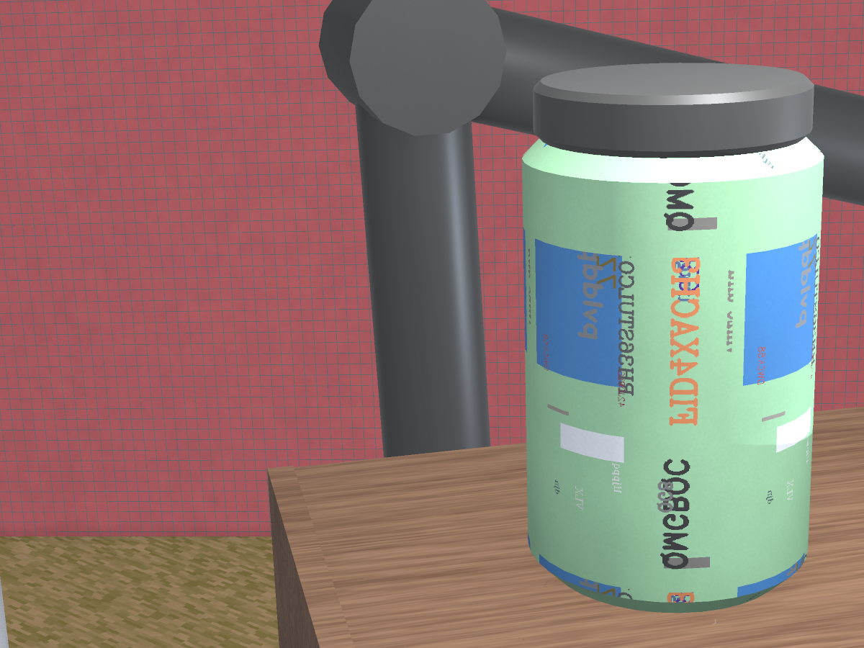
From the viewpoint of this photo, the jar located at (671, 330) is 36.4 cm away.
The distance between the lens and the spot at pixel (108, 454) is 400.5 cm.
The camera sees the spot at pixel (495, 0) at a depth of 360.1 cm.
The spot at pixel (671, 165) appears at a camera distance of 35.6 cm.
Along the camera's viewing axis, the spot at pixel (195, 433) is 397.0 cm out.
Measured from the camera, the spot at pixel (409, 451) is 65.6 cm away.
